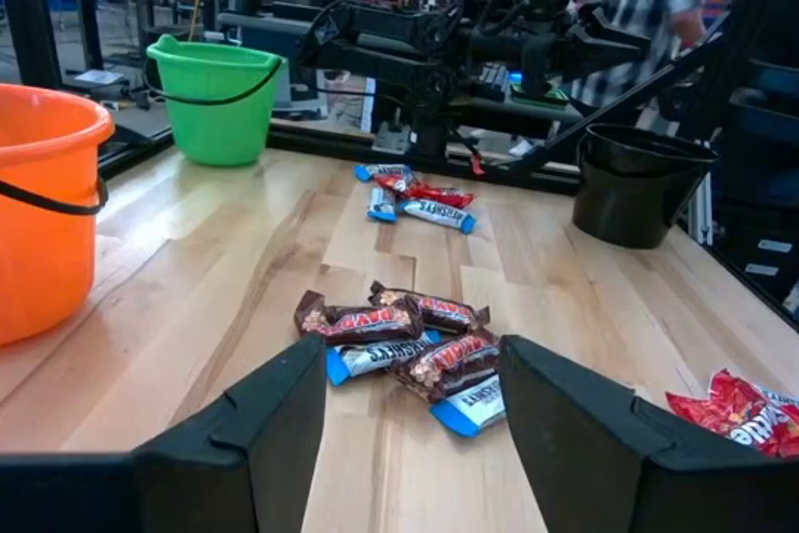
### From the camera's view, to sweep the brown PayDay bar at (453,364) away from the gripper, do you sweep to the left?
No

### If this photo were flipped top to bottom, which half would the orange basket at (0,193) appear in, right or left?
Left

